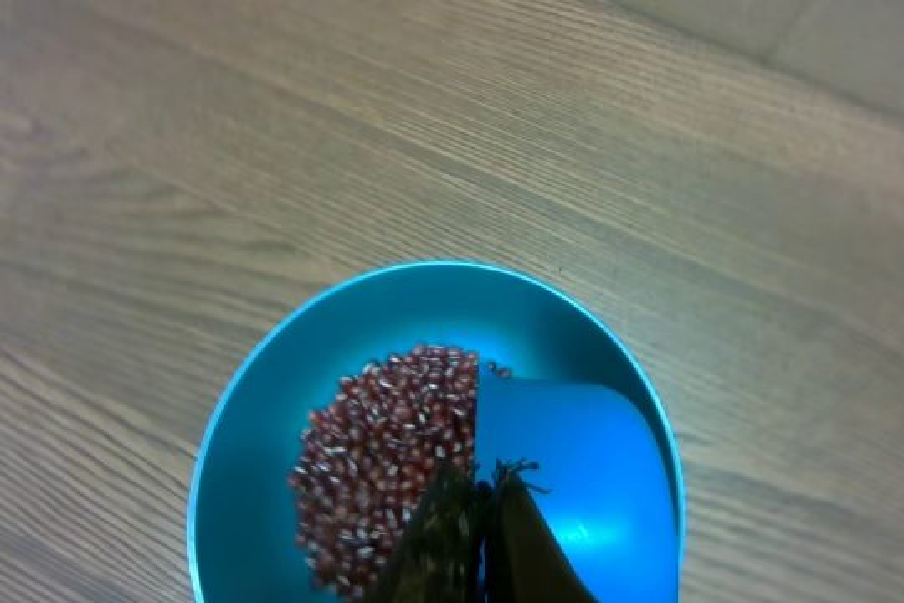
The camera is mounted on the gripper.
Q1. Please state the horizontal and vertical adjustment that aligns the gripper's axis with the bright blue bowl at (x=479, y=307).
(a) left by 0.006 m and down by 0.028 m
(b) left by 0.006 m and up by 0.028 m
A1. (a)

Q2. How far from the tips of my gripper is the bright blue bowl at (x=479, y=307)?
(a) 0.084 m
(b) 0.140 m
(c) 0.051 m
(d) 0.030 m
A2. (b)

